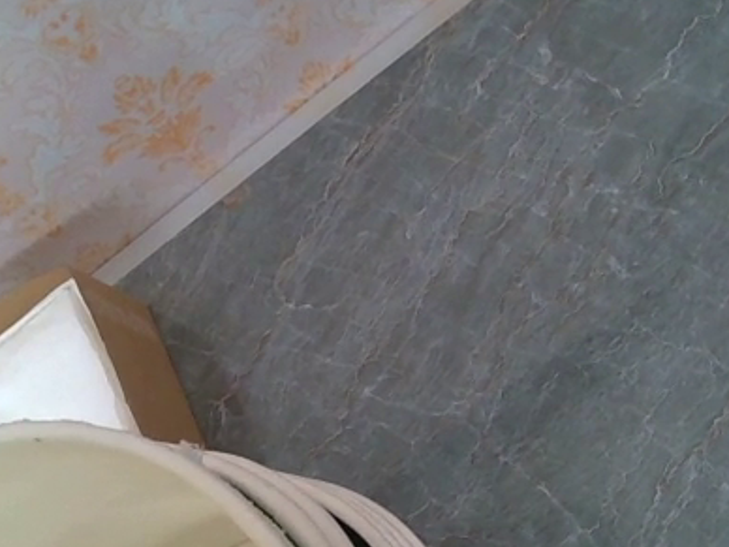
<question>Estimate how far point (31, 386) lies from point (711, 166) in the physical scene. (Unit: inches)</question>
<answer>11 in</answer>
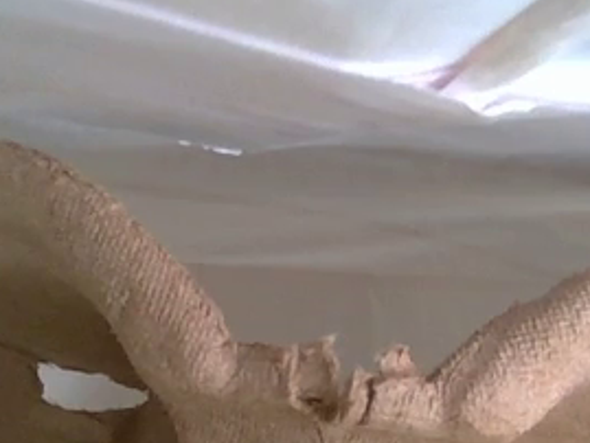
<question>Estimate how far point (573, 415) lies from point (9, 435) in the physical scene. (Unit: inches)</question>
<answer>3 in</answer>
